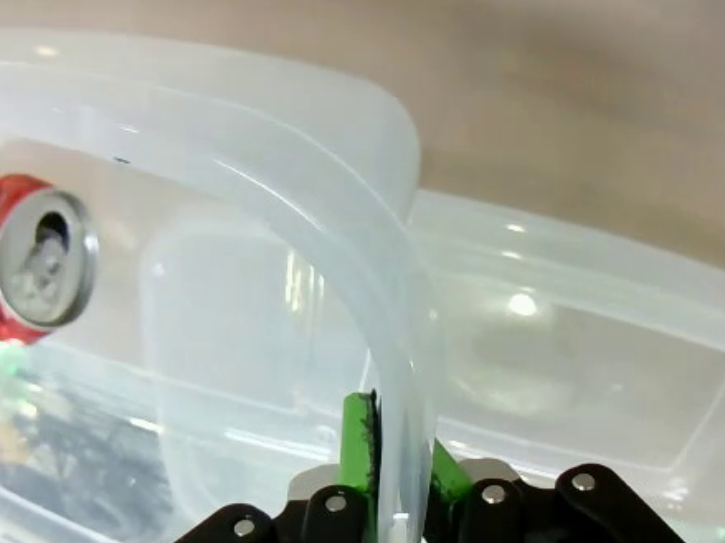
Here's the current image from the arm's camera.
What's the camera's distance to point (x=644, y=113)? about 230 mm
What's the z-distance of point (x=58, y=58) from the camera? about 286 mm
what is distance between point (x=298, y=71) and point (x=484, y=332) about 162 mm
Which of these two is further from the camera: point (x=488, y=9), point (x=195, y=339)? point (x=195, y=339)
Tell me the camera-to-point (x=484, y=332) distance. about 309 mm
